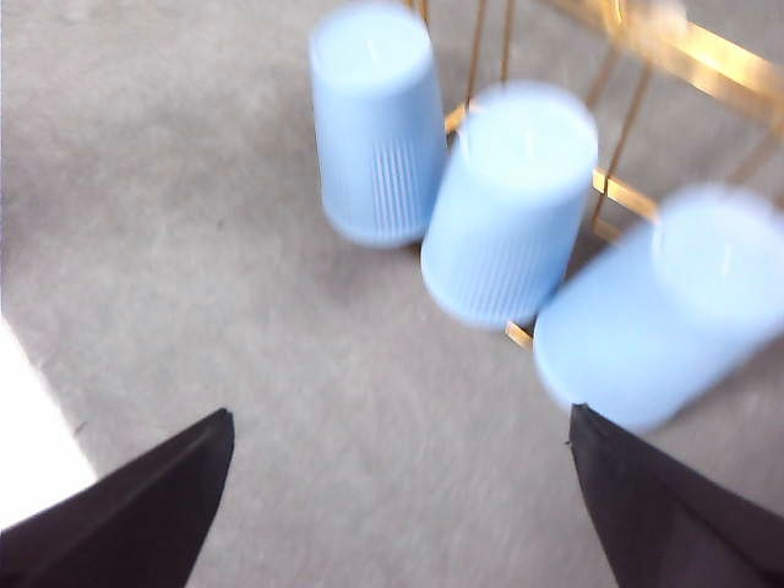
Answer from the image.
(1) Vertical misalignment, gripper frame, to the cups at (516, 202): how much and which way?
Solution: About 0.026 metres up.
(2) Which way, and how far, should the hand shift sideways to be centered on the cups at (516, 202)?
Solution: Looks like 0.045 metres to the right.
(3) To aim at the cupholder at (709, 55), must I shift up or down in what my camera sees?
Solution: Nudge it up.
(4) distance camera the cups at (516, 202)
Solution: The cups at (516, 202) sits about 0.220 metres away.
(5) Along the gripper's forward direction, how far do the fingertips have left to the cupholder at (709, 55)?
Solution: 0.116 metres.
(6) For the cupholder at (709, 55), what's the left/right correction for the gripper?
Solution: 0.112 metres to the right, more or less.
